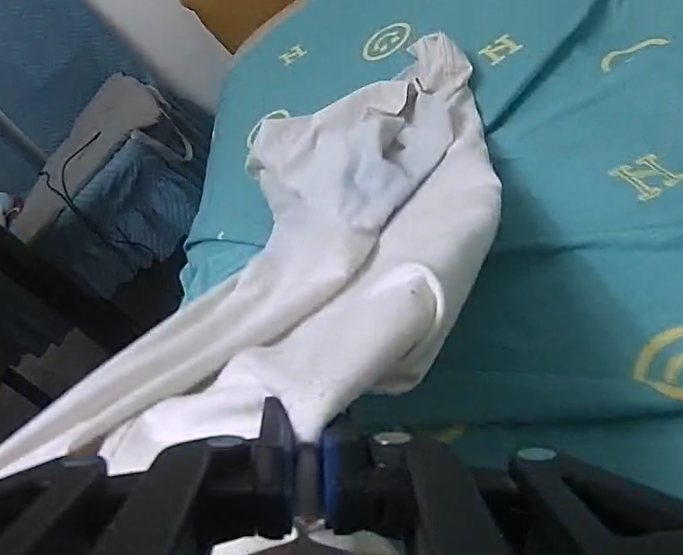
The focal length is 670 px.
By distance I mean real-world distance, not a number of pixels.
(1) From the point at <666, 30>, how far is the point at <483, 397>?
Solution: 0.40 meters
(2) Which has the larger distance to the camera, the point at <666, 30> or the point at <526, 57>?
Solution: The point at <526, 57>
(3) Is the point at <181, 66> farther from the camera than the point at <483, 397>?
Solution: Yep
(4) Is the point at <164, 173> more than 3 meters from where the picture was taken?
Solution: Nope
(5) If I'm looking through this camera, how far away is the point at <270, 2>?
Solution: 1.23 meters
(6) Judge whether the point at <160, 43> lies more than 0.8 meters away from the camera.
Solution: Yep
